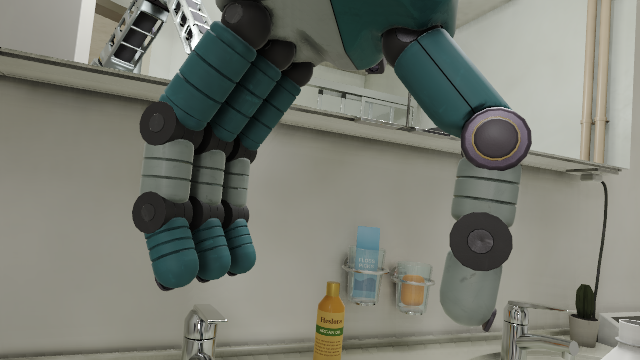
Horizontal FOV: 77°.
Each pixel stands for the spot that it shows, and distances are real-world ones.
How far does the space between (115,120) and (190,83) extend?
19.87 inches

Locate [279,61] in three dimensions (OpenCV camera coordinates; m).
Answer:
(-0.028, -0.081, 0.274)

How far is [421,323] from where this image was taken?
2.965 feet

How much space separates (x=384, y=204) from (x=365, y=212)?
0.050 m

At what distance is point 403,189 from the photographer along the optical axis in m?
0.893

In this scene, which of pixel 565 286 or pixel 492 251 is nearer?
pixel 492 251

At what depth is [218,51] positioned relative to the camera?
236mm

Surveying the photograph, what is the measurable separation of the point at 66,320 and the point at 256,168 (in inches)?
15.43

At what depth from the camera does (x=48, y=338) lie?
0.625 meters

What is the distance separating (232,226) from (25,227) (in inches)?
19.42

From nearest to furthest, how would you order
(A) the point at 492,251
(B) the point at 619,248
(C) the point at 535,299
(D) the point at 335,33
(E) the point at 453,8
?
1. (A) the point at 492,251
2. (E) the point at 453,8
3. (D) the point at 335,33
4. (C) the point at 535,299
5. (B) the point at 619,248

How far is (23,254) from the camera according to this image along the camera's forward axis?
2.017 feet

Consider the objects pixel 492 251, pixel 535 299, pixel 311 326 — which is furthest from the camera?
pixel 535 299

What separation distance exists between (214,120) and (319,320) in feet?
1.684

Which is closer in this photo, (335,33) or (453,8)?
(453,8)

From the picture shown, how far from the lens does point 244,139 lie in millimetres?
312

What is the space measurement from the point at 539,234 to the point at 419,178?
1.344 feet

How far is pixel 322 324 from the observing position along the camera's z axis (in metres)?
0.691

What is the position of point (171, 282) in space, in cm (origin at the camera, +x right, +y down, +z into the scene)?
(-8.7, 6.0, 23.6)

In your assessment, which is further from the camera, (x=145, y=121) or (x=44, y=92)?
(x=44, y=92)

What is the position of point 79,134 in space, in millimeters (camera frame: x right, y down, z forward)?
(-387, -73, 648)

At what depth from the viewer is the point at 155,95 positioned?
2.129 feet

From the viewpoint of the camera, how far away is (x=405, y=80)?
0.241 meters
